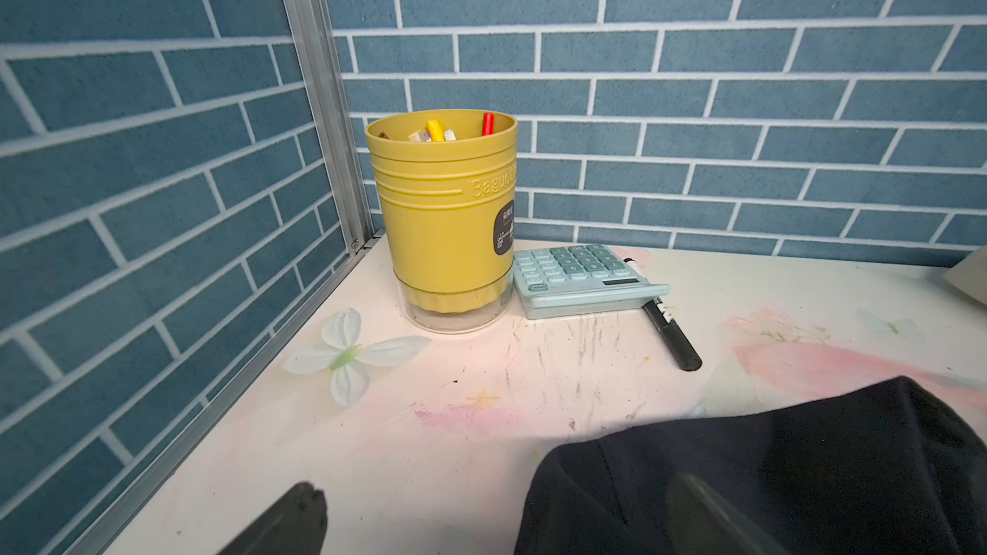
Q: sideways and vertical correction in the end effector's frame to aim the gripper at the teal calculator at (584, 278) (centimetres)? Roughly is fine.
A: It's 8 cm to the right and 7 cm down.
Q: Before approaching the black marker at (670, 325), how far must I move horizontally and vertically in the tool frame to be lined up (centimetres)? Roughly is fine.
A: In the gripper's own frame, pointing the fingers straight at the black marker at (670, 325) calls for a shift of 15 cm to the right and 8 cm down.
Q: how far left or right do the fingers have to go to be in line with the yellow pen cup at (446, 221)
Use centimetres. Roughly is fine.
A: 4 cm to the left, roughly.
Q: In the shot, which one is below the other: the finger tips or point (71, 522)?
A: Point (71, 522) appears below the finger tips in the shot.
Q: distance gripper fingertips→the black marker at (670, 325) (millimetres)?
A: Roughly 255 mm.
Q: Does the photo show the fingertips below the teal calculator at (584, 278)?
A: Yes.
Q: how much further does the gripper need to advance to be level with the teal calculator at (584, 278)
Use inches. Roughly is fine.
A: Estimated 9 in.
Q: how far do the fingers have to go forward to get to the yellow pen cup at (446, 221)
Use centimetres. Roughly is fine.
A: Roughly 19 cm.
